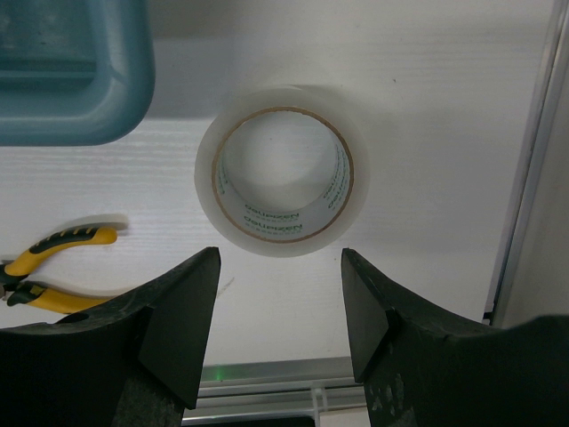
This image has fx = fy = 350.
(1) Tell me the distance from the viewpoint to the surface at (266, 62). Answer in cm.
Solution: 21 centimeters
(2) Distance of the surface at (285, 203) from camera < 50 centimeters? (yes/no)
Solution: Yes
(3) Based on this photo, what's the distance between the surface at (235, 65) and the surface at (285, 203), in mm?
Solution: 96 millimeters
